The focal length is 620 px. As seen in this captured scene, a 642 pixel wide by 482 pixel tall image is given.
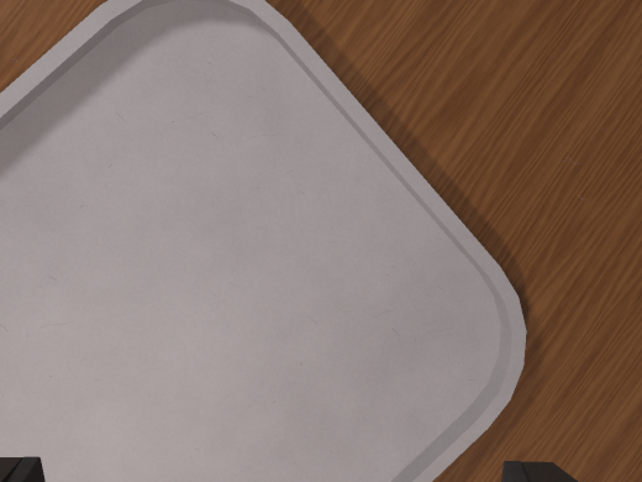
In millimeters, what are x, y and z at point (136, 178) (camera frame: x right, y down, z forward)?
(-73, -25, 245)

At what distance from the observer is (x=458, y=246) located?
0.261m

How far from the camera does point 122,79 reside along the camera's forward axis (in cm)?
23.9

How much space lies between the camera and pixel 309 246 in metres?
0.257

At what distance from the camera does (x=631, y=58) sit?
266 mm

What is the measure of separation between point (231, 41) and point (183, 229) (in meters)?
0.077

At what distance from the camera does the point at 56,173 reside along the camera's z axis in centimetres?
24.1

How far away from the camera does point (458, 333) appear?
0.884 feet

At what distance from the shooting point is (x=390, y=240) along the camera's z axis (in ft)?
0.855

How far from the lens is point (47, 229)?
243 mm

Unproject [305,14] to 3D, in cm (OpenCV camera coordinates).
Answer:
(-0.6, -9.2, 24.7)

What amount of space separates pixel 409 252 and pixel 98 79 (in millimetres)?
143

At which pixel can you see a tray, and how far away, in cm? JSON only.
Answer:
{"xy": [205, 278], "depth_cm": 25.3}
